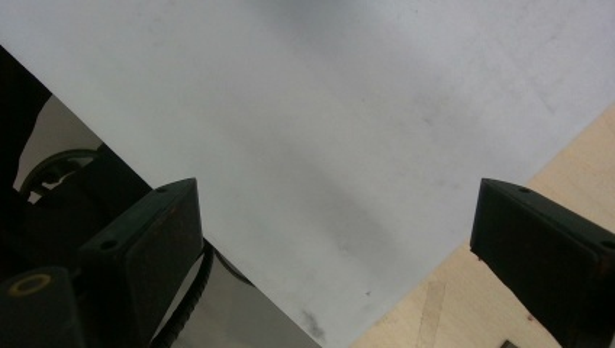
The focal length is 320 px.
[request] What depth would a depth sensor at the camera report for the spot at (205, 184)?
[reply] 18.2 centimetres
[request] depth of the spot at (469, 228)
[reply] 18.2 centimetres
[request] Find the distance between the spot at (295, 50) and the camera.
[reply] 17.5 centimetres
[request] Please tell me the depth of the spot at (499, 148) as seen from the camera.
[reply] 17.8 centimetres
